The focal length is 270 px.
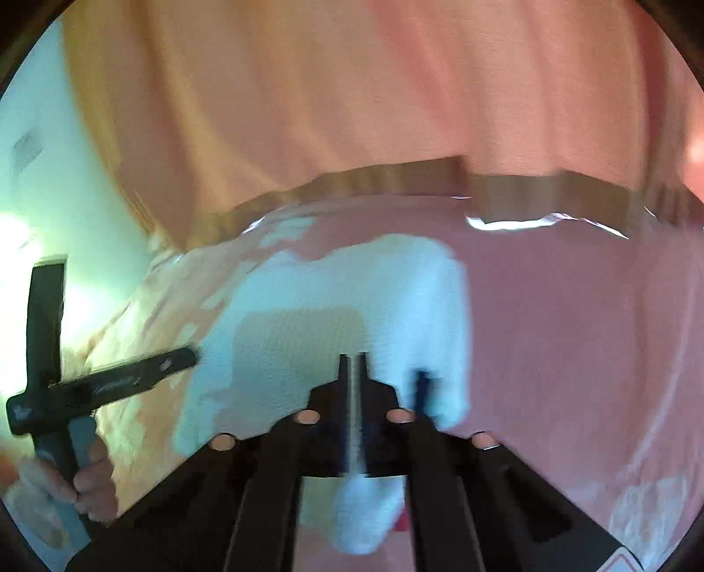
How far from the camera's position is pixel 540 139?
0.739ft

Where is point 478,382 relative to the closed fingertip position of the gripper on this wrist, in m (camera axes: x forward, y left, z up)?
(0.041, -0.087, -0.024)

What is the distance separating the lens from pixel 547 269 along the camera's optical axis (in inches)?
8.62

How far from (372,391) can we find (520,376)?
13.3cm

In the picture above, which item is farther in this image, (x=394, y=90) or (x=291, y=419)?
(x=394, y=90)

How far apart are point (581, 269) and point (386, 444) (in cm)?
26.8

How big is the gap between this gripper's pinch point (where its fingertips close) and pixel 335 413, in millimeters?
48

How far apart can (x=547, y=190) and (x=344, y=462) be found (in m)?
0.378

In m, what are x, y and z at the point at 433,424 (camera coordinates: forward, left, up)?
(0.073, -0.024, -0.039)

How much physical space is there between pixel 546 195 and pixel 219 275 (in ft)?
1.563

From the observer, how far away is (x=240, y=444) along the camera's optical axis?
66 millimetres

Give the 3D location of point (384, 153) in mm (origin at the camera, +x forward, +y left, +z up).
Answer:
(372, -47, 217)

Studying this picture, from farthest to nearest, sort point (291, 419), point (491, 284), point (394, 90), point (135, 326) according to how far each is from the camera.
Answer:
point (135, 326) > point (394, 90) > point (491, 284) > point (291, 419)

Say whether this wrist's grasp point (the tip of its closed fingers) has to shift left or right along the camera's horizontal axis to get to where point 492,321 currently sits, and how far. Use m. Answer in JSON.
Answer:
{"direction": "right", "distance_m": 0.113}

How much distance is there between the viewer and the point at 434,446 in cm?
6.4

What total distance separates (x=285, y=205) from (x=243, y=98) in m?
0.216

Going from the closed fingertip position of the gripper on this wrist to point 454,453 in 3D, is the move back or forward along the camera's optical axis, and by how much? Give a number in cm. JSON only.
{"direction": "back", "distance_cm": 6.1}

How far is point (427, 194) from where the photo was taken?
1.276ft

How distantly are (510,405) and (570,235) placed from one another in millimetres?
227

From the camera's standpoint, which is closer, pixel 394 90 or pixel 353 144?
pixel 394 90

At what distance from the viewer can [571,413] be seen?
12.5cm

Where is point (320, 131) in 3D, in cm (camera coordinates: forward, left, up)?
(35.9, 5.0, 25.3)

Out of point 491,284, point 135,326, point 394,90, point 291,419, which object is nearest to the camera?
point 291,419

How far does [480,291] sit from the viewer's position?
226mm

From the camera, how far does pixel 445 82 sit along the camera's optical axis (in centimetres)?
26.2

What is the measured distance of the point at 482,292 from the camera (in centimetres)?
22.5
